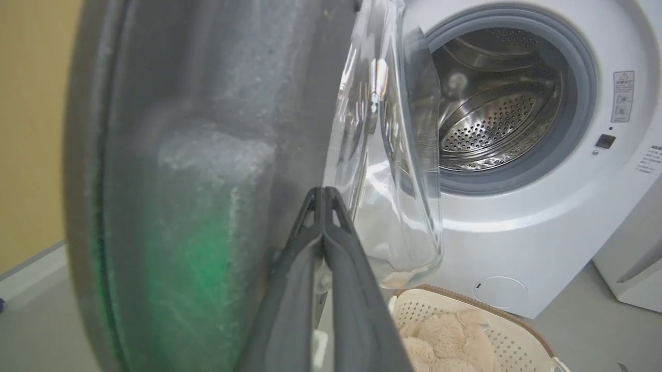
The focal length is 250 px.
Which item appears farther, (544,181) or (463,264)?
(463,264)

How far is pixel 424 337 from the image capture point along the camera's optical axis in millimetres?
491

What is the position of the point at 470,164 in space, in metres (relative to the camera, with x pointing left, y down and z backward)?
(-0.309, -0.034, -0.546)

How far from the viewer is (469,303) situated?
504mm

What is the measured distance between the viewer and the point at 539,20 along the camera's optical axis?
36.0 cm

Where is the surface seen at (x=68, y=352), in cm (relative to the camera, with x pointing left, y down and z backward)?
(54.5, 36.0, -49.0)

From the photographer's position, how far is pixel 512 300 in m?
0.602

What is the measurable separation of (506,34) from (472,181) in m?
0.273

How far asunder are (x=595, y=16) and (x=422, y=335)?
23.85 inches

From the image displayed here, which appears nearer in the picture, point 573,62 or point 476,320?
point 573,62

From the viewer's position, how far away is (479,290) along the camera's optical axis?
619 millimetres

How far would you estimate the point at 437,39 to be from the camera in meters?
0.421

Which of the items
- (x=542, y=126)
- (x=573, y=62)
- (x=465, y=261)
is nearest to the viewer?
(x=573, y=62)

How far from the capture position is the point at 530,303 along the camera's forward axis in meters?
0.588

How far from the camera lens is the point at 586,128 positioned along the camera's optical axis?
15.88 inches

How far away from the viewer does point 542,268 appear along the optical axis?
0.533 metres

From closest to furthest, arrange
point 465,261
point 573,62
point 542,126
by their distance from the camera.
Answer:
point 573,62
point 542,126
point 465,261

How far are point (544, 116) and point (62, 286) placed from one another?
1.164m

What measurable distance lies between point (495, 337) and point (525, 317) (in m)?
0.223

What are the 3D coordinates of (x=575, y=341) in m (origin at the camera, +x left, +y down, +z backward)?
(-0.622, 0.406, -0.593)

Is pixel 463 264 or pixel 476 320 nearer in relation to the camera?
pixel 476 320

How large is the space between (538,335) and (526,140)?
1.205ft

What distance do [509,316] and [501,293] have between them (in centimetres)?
14.4
